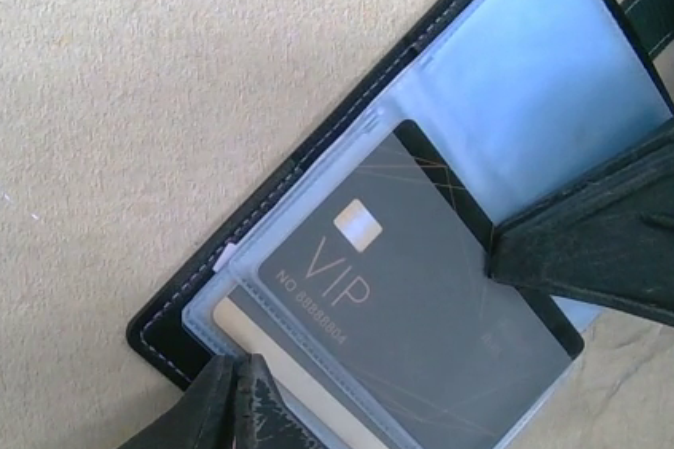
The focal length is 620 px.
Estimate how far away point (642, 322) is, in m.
0.209
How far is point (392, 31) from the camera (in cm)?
15.6
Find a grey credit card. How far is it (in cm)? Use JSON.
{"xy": [380, 279], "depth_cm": 15.5}
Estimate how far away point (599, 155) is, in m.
0.175
